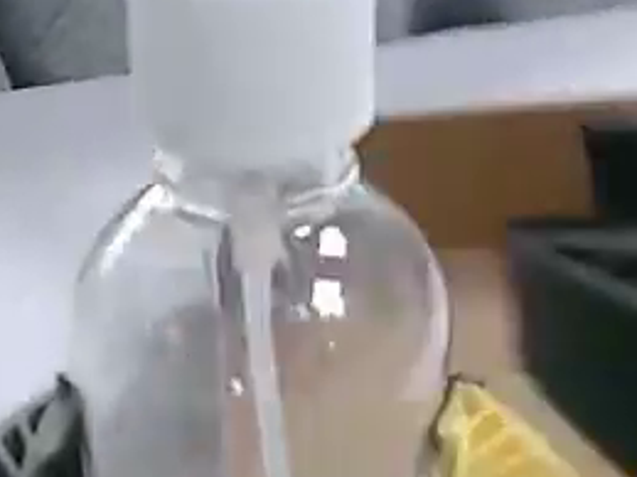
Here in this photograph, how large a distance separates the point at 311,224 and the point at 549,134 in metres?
0.26

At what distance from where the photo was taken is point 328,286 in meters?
0.11

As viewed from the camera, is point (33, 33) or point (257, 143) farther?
point (33, 33)

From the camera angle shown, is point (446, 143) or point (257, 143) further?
point (446, 143)

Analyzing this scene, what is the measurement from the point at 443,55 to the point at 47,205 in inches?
8.09

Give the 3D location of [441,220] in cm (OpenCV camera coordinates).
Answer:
(4.0, -0.6, 36.7)

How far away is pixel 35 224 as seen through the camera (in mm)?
418

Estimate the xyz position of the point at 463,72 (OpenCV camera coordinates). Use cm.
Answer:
(6.6, -7.7, 52.0)

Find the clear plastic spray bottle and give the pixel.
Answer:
(254, 355)

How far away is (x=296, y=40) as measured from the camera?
0.319 feet

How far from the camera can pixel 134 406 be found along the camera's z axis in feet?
0.37

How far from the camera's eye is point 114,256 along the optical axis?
11.5 cm

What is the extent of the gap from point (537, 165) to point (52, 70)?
8.97 inches

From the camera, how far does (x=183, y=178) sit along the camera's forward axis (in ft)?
0.35

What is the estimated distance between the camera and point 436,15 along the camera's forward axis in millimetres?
513

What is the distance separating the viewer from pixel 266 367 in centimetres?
10.7

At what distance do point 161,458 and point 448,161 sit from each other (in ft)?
0.83
